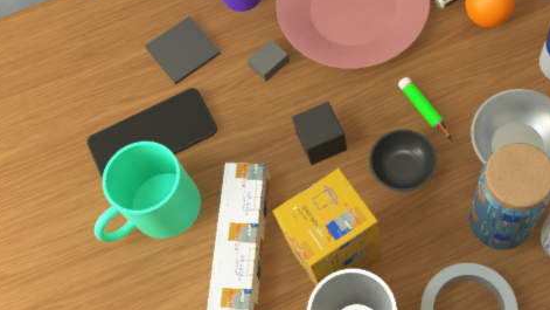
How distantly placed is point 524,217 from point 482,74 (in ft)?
0.840

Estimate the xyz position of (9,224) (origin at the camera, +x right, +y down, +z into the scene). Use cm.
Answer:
(-30.9, 8.3, 87.1)

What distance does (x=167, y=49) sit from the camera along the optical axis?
3.056 feet

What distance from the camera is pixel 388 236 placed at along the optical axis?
78.9 centimetres

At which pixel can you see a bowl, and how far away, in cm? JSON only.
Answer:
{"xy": [403, 160], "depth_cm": 81.9}

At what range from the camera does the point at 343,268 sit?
28.22 inches

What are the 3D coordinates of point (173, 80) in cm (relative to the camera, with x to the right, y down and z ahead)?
(-12.5, -9.2, 91.2)

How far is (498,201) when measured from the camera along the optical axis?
25.60 inches

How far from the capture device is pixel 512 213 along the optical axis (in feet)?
2.138

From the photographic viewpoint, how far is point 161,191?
85.3 cm

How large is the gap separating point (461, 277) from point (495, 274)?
0.037m

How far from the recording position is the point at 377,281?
67.5 cm

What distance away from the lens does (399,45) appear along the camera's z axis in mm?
870

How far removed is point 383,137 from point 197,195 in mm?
226
